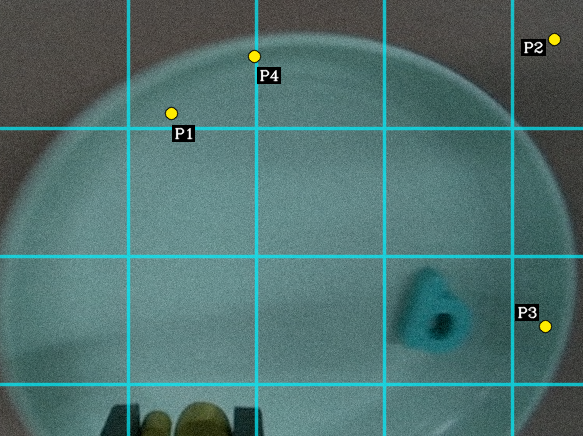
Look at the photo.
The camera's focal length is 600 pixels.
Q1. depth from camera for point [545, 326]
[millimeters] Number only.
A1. 223

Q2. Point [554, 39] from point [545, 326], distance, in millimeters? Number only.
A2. 100

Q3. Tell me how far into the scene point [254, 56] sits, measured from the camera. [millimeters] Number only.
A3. 185

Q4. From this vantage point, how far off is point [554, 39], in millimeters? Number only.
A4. 211

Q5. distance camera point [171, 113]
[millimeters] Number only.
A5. 194

